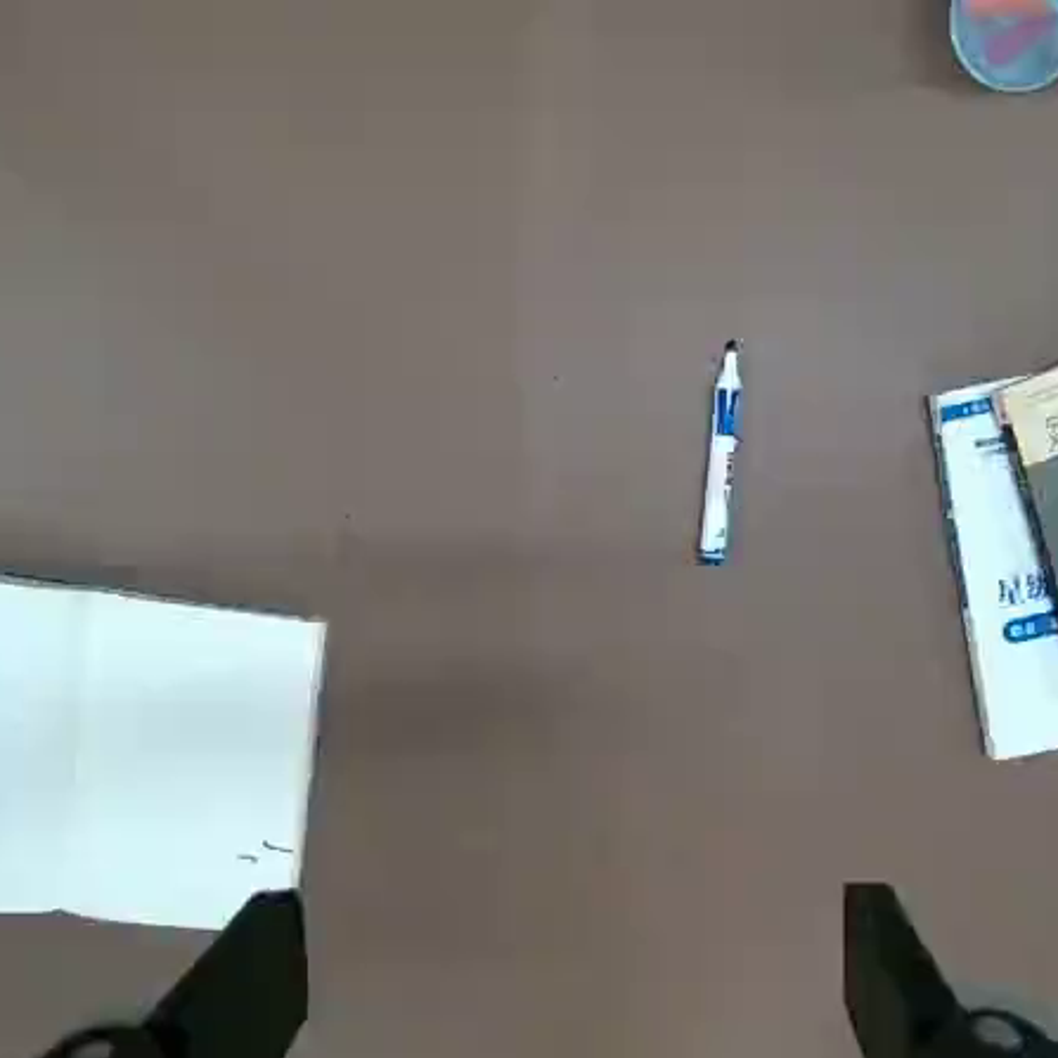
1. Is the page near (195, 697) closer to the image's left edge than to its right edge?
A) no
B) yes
B) yes
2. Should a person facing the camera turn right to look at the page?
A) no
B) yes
B) yes
